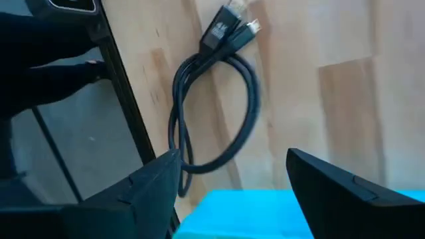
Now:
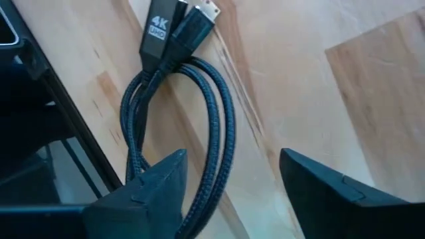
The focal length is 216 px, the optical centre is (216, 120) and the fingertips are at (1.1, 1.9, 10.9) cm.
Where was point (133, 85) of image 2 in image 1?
[187, 63]
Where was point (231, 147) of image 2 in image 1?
[252, 126]
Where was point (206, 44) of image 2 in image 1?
[246, 47]
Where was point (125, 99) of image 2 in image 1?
[179, 71]
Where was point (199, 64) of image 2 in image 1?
[241, 60]
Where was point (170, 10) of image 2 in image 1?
[230, 21]
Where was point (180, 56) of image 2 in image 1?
[229, 52]
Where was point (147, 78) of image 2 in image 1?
[200, 60]
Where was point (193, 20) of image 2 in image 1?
[243, 32]
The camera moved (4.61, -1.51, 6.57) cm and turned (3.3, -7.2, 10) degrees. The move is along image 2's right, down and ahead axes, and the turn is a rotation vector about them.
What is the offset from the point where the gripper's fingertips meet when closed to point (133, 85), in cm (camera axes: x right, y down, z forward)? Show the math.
In image 1: (187, 63)
Lens distortion: small
With the camera's turn undone = (187, 63) rotated by (-3.3, 7.2, -10) degrees = (206, 80)
Disparity in x = 206 - 133 = 73 px
Pixels from centre = 206 - 216 = -10 px
Depth = (focal length × move right - pixels from centre × move ahead) / disparity = (216 × 4.61 - (-10) × 6.57) / 73 = (995.76 - (-65.7)) / 73 = 1061.46 / 73 = 14.5 cm
Right of the camera = (x - centre x) × depth / focal length = (133 - 216) × 14.5 / 216 = -5.6 cm
Down from the camera = (y - centre y) × depth / focal length = (85 - 120) × 14.5 / 216 = -2.3 cm
Offset = (right, down, depth) - fingertips = (-5.6, -2.3, 14.5) - (1.1, 1.9, 10.9) = (-6.7, -4.2, 3.6) cm
Between the fingers? no
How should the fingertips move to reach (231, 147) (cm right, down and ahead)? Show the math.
In image 1: (252, 126)
Lens distortion: small
With the camera's turn undone = (252, 126) rotated by (-3.3, 7.2, -10) degrees = (282, 130)
Disparity in x = 282 - 231 = 51 px
Pixels from centre = 282 - 216 = 66 px
Depth = (focal length × move right - pixels from centre × move ahead) / disparity = (216 × 4.61 - 66 × 6.57) / 51 = (995.76 - 433.62) / 51 = 562.14 / 51 = 11.0 cm
Right of the camera = (x - centre x) × depth / focal length = (231 - 216) × 11.0 / 216 = 0.8 cm
Down from the camera = (y - centre y) × depth / focal length = (147 - 120) × 11.0 / 216 = 1.4 cm
Offset = (right, down, depth) - fingertips = (0.8, 1.4, 11.0) - (1.1, 1.9, 10.9) = (-0.3, -0.5, 0.1) cm
Between the fingers? yes
